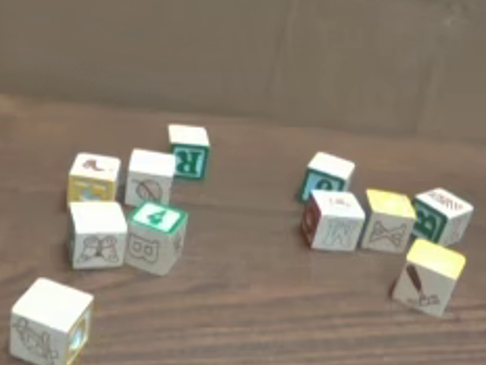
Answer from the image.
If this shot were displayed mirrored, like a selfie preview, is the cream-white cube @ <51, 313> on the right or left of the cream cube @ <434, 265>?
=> Right
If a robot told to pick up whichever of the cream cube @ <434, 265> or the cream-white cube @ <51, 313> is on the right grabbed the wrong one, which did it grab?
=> The cream-white cube
